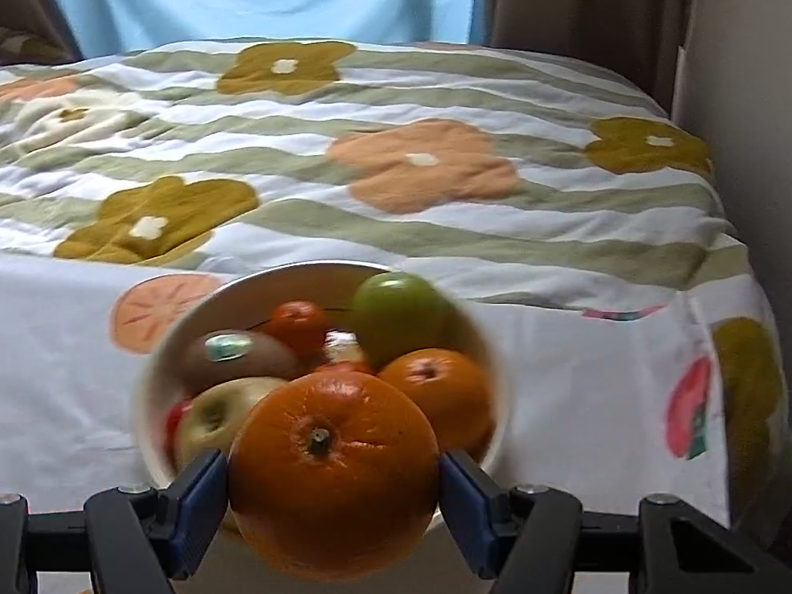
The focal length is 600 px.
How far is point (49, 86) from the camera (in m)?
1.129
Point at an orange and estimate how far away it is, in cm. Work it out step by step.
Location: (331, 479)
Endpoints: (229, 476), (437, 476)
Size in pixels = 437 - 229 = 208 px
Actual size: about 4.5 cm
Distance from the camera = focal length * actual size / size in pixels = 600 * 4.5 / 208 = 13.0 cm
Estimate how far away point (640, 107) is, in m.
1.009
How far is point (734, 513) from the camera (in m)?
0.493
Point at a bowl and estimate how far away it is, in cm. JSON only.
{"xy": [233, 588], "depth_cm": 25.9}
